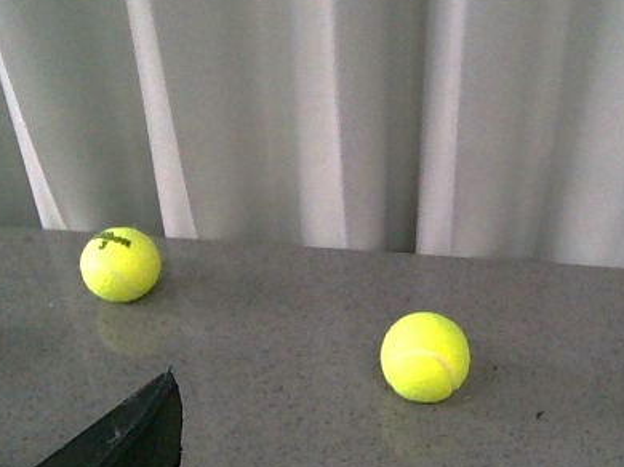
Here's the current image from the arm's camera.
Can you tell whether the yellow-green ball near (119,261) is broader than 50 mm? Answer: Yes.
